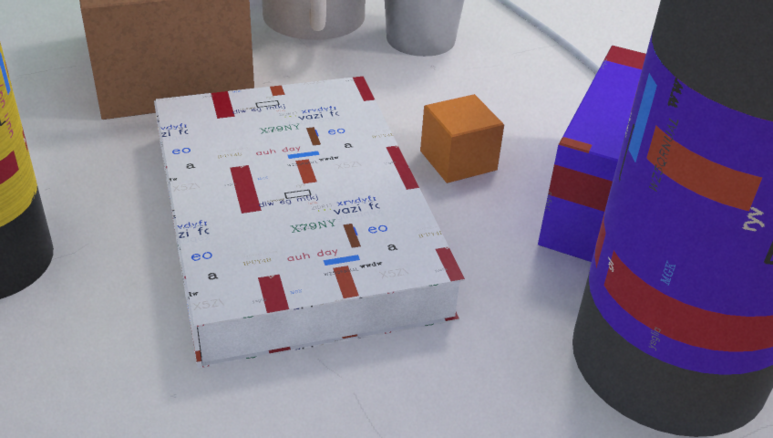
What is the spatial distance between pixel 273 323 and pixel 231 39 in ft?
0.672

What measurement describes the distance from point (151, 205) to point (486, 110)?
188 mm

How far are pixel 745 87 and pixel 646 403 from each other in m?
0.150

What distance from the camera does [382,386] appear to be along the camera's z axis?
0.388 metres

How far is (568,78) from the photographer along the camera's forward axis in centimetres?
59.1

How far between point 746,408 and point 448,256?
141 mm

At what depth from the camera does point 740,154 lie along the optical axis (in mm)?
288

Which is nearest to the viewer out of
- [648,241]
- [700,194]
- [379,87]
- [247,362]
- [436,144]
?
[700,194]

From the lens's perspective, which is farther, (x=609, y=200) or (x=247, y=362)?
(x=247, y=362)

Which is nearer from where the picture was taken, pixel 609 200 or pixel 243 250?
pixel 609 200

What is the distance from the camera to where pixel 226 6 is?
0.510 metres

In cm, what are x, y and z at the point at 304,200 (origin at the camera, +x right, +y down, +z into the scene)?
(-4.0, -0.9, 44.1)

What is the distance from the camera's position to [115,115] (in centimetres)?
53.1

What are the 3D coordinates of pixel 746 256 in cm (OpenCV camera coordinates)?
(12.4, 1.3, 31.1)

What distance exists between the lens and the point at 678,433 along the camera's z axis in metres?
0.375

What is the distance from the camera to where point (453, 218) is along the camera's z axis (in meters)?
0.477

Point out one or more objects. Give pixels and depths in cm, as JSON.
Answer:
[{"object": "cube", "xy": [461, 138], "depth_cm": 48.2}]

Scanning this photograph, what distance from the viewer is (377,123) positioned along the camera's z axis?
1.621 ft
